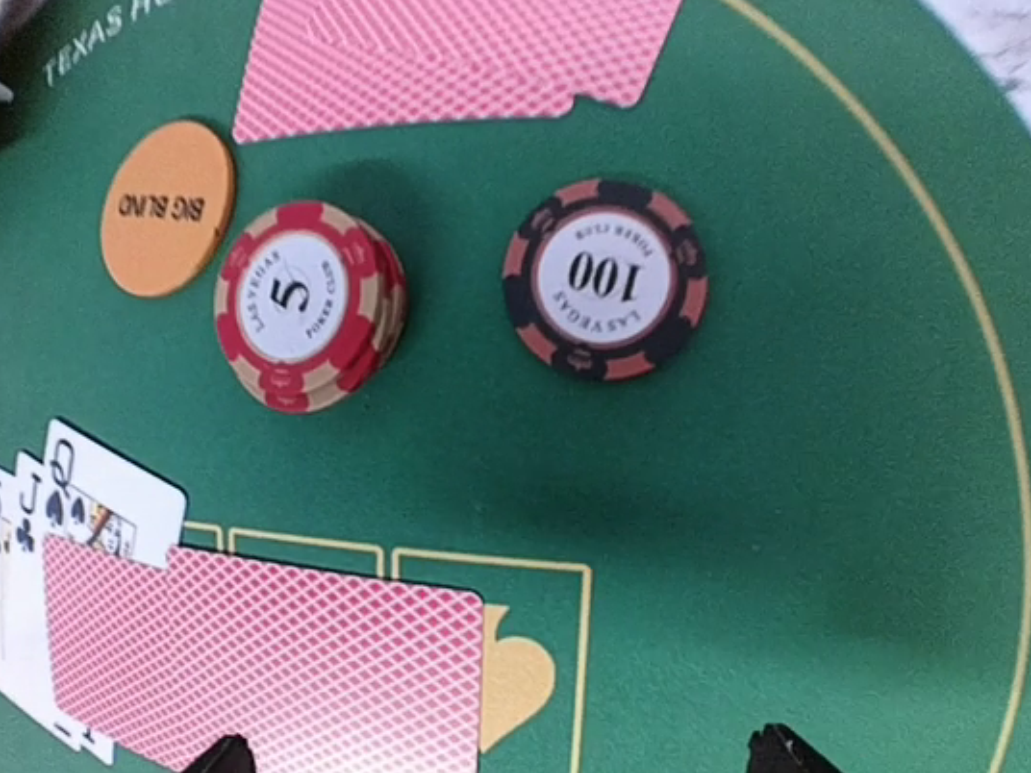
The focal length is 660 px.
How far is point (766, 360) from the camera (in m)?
0.119
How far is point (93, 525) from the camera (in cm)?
16.9
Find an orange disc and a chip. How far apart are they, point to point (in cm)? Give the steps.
Orange disc: pixel (174, 187), depth ≈ 15.3 cm
Chip: pixel (604, 264), depth ≈ 12.3 cm
Difference across the image ≈ 11.2 cm
Depth difference = 15.3 − 12.3 = 3.0 cm
Total distance = √(difference across the image² + depth difference²) = √(11.2² + 3.0²) = 11.6 cm
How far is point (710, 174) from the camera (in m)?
0.120
